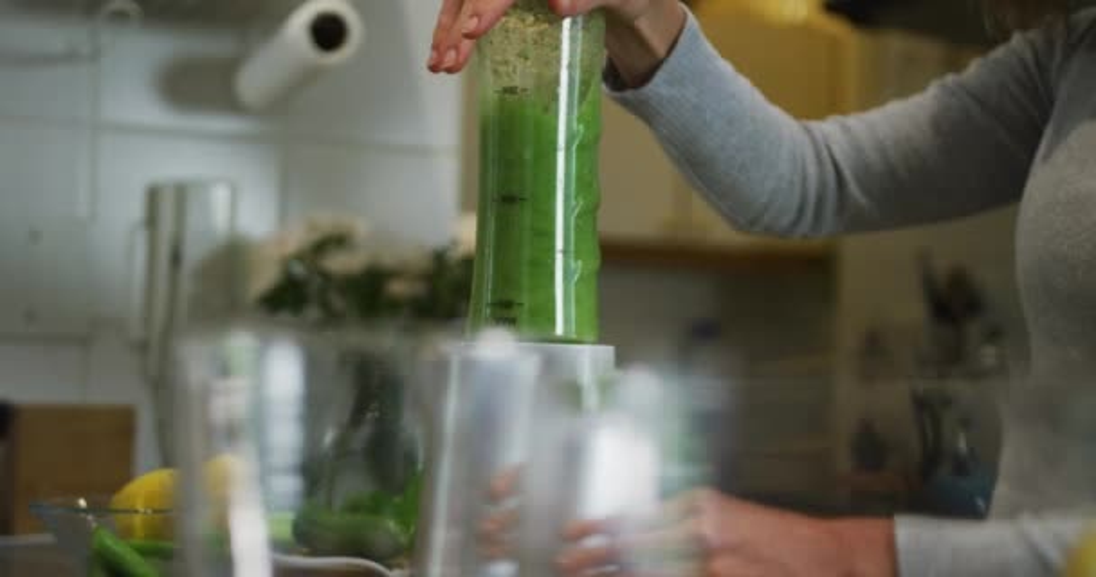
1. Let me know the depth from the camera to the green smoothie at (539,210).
1.63 metres
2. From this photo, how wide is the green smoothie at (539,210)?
0.08 metres
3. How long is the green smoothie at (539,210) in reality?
0.18 metres
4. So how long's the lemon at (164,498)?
0.08 metres
